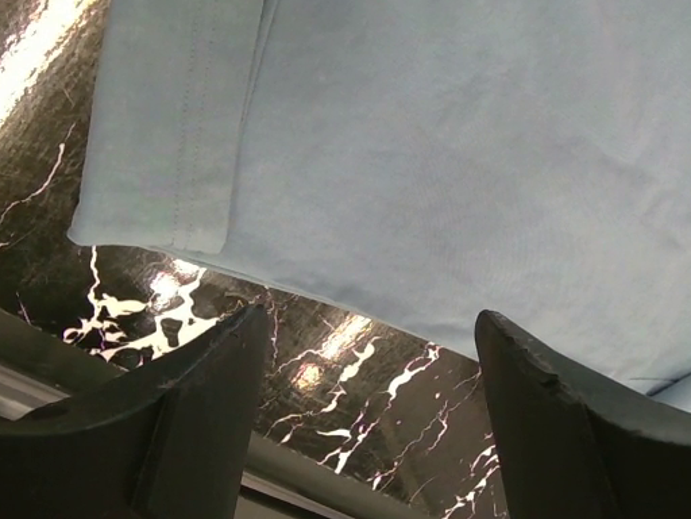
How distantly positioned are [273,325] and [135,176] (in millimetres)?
105

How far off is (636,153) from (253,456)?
285mm

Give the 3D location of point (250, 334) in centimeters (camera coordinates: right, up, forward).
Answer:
(-2.4, -1.9, 13.6)

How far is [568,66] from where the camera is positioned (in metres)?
0.257

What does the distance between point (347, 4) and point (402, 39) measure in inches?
1.14

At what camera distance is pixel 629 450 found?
2.46 inches

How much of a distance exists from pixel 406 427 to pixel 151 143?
231mm

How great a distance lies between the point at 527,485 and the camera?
10.4 centimetres

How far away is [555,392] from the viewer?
3.47 inches

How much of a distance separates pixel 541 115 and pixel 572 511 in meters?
0.226

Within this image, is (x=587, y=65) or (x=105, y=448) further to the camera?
(x=587, y=65)

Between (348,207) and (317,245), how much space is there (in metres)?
0.024

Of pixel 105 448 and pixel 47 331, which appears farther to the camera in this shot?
pixel 47 331

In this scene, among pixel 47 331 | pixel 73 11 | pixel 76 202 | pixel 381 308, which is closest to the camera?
pixel 73 11

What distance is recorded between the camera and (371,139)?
24.8cm

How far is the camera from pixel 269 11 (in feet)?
0.707

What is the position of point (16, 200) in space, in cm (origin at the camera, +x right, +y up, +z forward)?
(-13.6, 2.4, 22.6)

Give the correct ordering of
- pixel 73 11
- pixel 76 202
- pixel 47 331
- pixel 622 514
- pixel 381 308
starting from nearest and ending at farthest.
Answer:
pixel 622 514 < pixel 73 11 < pixel 76 202 < pixel 47 331 < pixel 381 308

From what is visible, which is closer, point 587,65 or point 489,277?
point 587,65

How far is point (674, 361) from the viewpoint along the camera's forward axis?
0.375 m

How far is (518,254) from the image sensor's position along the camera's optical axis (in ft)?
0.975

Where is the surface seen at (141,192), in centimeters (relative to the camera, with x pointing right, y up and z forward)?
(-8.2, 2.7, 21.7)

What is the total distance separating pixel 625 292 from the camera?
332 millimetres
